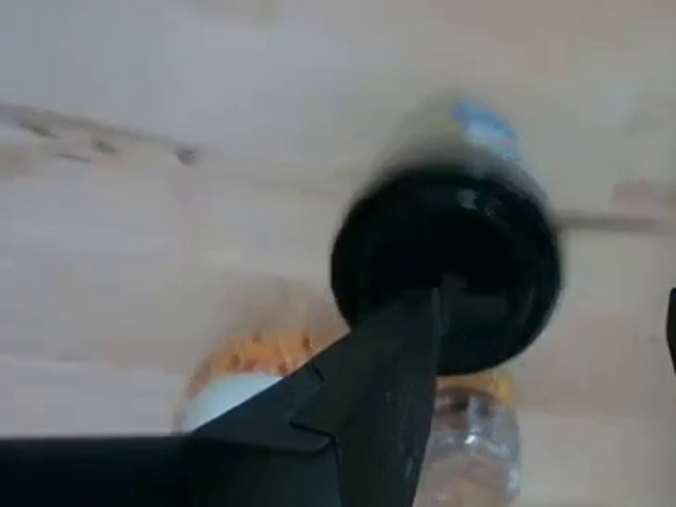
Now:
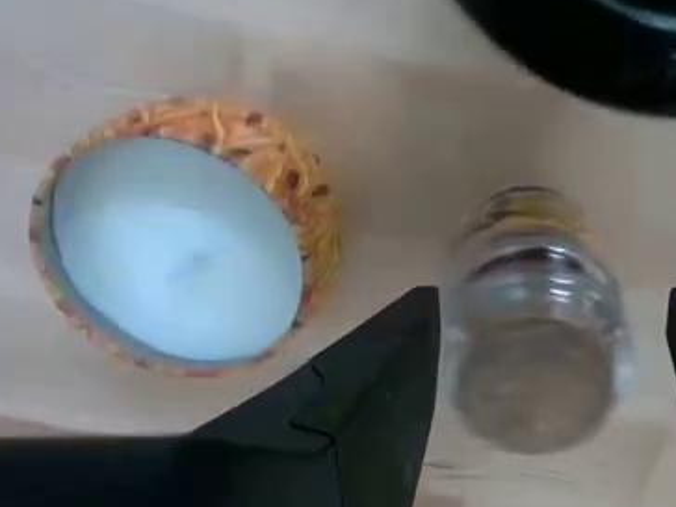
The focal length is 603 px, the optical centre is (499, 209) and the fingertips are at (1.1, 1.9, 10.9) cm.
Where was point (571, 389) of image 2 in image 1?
[482, 493]
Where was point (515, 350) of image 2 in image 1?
[447, 471]
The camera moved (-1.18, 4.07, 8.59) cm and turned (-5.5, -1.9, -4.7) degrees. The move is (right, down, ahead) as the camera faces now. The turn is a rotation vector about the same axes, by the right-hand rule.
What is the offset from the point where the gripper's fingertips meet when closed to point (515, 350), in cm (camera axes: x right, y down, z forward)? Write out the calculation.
Same point in image 1: (447, 471)
Lens distortion: too large to triangulate
Depth by eye ≈ 10.6 cm
Right of the camera = (x - centre x) * depth / focal length = (515 - 499) * 10.6 / 603 = 0.3 cm
Down from the camera = (y - centre y) * depth / focal length = (350 - 209) * 10.6 / 603 = 2.5 cm
Offset = (right, down, depth) - fingertips = (0.3, 2.5, 10.6) - (1.1, 1.9, 10.9) = (-0.8, 0.6, -0.3) cm
Between the fingers? yes
